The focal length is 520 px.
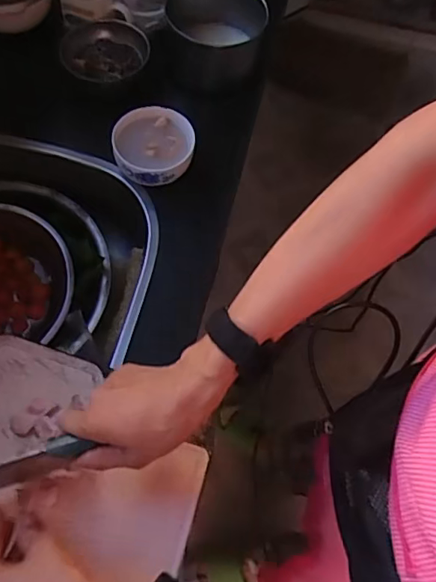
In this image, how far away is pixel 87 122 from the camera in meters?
0.707

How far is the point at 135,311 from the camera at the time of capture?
597 mm

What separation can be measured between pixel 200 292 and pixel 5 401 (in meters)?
0.248

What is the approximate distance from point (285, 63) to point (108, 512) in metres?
1.741

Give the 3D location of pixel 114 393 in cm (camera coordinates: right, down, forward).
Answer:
(-8.6, 8.4, 43.0)

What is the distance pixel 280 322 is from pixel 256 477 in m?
1.002

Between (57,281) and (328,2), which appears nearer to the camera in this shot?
(57,281)

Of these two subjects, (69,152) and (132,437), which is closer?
(132,437)

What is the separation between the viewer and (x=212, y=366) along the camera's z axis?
0.404 m

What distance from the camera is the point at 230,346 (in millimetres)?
400

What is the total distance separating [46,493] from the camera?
48.9cm

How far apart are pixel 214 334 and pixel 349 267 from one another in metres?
0.114

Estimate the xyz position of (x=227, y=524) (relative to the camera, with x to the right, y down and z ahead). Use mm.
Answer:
(17, 520, 1227)

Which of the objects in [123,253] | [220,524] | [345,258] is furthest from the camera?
[220,524]

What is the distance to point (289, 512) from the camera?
131.3 centimetres

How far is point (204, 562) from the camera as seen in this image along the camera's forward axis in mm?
1197

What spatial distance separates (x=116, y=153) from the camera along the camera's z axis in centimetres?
62.5

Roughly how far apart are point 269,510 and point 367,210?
43.60 inches

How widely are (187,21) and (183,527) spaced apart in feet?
2.193

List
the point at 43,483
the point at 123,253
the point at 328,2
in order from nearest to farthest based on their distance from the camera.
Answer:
the point at 43,483 < the point at 123,253 < the point at 328,2

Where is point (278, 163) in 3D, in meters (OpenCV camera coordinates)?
(0.207, -0.440, 1.768)

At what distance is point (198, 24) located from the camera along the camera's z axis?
2.459ft

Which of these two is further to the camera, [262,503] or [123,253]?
[262,503]
